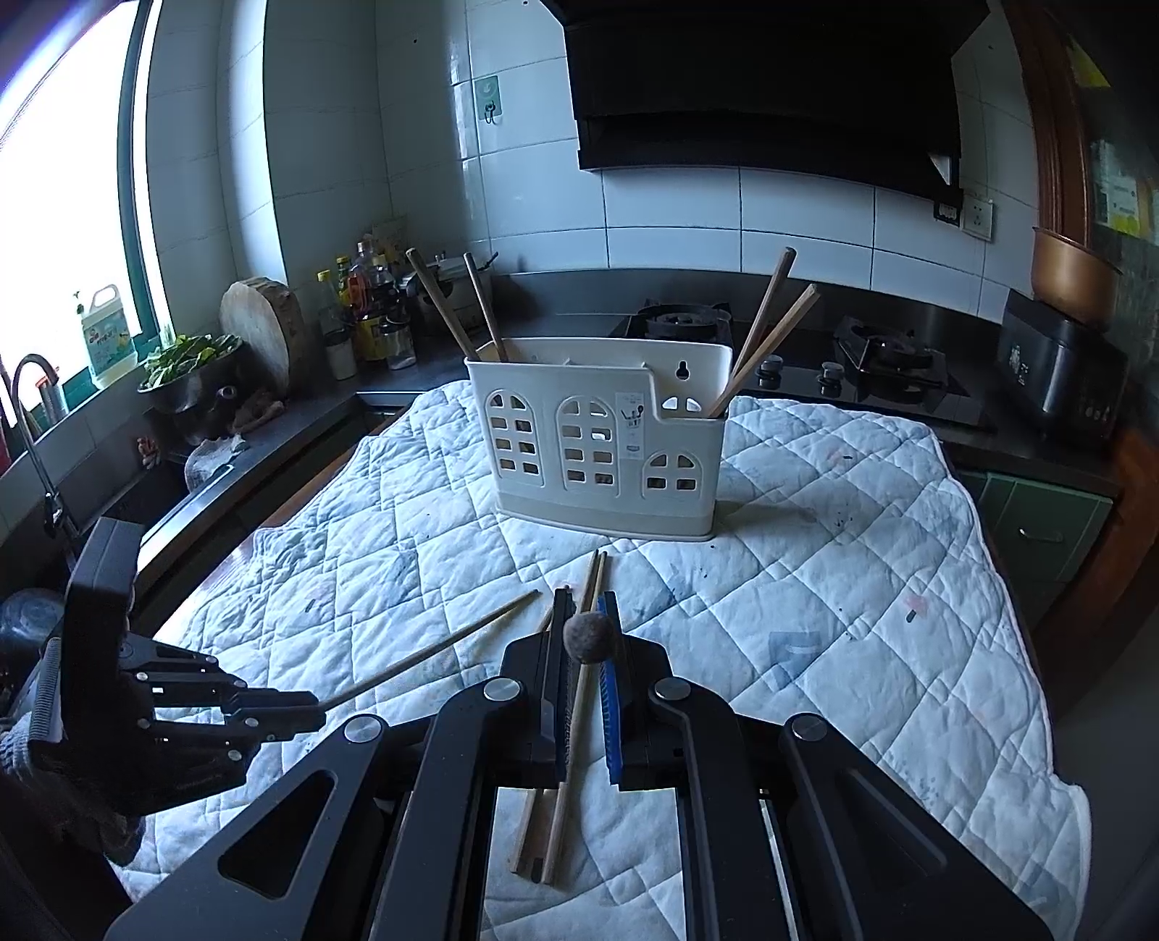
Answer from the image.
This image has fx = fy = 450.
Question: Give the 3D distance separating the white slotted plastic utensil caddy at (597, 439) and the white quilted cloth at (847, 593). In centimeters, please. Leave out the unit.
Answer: 21.9

